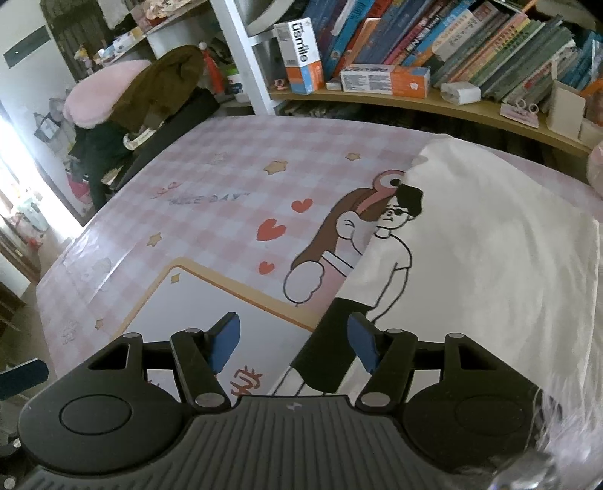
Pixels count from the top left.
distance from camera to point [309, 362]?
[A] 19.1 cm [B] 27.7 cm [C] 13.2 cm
A

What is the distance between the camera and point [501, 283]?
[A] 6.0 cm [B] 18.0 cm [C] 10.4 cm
B

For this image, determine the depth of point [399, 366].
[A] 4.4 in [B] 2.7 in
B

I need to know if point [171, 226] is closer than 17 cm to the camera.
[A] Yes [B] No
B

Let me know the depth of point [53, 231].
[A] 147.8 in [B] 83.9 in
B

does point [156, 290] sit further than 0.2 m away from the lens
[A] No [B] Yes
B

